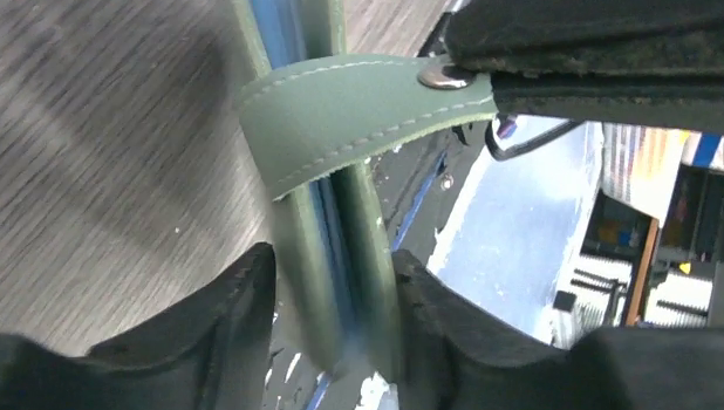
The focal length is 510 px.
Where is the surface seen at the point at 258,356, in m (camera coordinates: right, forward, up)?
(-0.021, 0.101, -0.030)

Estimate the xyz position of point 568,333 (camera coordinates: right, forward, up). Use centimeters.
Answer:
(28.7, 72.1, -17.9)

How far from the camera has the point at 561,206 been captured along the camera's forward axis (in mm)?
648

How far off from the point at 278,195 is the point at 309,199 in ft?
0.057

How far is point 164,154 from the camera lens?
0.517ft

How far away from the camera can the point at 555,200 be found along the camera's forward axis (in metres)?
0.619

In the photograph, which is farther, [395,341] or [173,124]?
[173,124]

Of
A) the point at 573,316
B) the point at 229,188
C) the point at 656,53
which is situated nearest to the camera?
the point at 656,53

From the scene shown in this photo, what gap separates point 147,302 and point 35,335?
0.034 m

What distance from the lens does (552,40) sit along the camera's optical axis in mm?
78

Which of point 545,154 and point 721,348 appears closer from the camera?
point 721,348

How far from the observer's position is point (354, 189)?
10.7 centimetres

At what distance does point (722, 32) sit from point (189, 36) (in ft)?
0.461

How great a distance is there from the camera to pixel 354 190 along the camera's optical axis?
0.107 m

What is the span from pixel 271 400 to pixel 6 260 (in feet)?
0.442

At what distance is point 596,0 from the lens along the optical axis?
0.252 ft

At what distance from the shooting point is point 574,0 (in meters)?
0.080

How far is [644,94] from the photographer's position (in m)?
0.076

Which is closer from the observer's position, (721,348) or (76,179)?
(721,348)

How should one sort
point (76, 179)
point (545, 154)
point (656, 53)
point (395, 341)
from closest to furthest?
point (656, 53) → point (395, 341) → point (76, 179) → point (545, 154)

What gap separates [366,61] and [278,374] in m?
0.174

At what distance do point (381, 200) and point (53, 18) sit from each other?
0.184 metres

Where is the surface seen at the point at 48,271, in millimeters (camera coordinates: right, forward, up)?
(-85, 133, -18)
